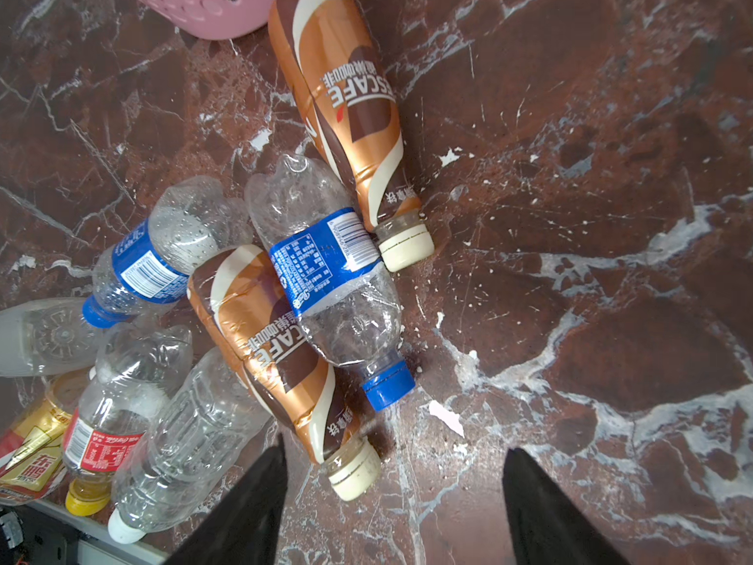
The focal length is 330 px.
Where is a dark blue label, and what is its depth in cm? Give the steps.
Location: (326, 255)
Edge pixels: (281, 282), (369, 235)
Size in the image = √((369 − 281)² + (282 − 235)²) = 100 px
Real size ≈ 5.9 cm
Depth = focal length × real size ÷ size in the image = 330 × 5.9 ÷ 100 = 19.5 cm
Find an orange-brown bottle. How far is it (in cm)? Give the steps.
Location: (329, 61)
Edge pixels: (313, 139), (396, 104)
Size in the image = √((396 − 313)² + (139 − 104)²) = 90 px
Real size ≈ 5.3 cm
Depth = focal length × real size ÷ size in the image = 330 × 5.3 ÷ 90 = 19.4 cm
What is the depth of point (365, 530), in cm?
22.8
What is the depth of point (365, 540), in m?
0.23
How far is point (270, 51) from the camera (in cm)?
27.1
